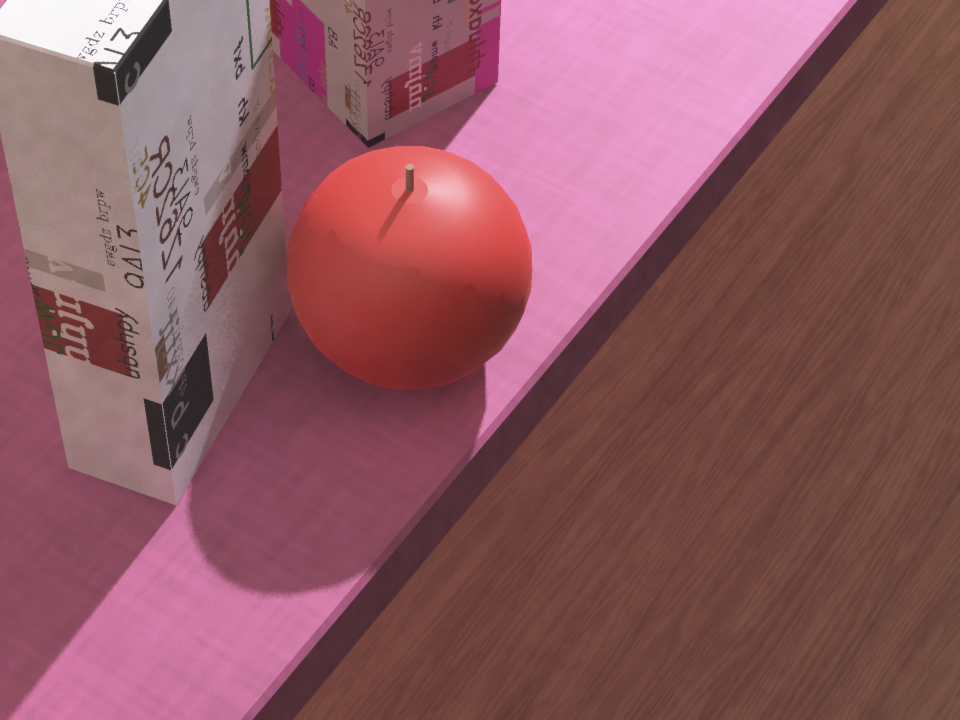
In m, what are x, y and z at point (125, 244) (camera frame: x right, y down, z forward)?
(-0.096, -0.031, 0.607)

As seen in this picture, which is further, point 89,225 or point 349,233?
point 349,233

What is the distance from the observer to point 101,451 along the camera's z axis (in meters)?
0.69

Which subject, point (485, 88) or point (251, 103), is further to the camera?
point (485, 88)

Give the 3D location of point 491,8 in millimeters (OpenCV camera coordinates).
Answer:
(4, -123, 789)

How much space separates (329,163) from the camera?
2.605ft

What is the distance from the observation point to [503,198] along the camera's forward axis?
2.309 feet

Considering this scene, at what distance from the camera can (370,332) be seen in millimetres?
686

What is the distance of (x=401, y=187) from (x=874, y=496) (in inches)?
42.00

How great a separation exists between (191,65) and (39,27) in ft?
0.16

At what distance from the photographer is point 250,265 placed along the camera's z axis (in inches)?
27.43

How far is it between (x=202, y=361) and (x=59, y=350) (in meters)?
0.04

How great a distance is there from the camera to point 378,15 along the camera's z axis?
75.3cm

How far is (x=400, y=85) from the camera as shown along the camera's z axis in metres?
0.79

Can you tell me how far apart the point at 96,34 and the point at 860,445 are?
123.3cm

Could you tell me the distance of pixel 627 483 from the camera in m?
1.70

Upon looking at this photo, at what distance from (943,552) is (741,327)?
25.2cm

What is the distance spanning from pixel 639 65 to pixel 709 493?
89.6 cm

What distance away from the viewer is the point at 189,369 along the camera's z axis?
26.50 inches

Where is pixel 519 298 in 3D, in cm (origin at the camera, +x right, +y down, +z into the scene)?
(1.2, -1.9, 70.2)

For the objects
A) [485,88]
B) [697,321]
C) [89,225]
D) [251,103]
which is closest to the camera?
[89,225]

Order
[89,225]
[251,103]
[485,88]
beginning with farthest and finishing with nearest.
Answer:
1. [485,88]
2. [251,103]
3. [89,225]
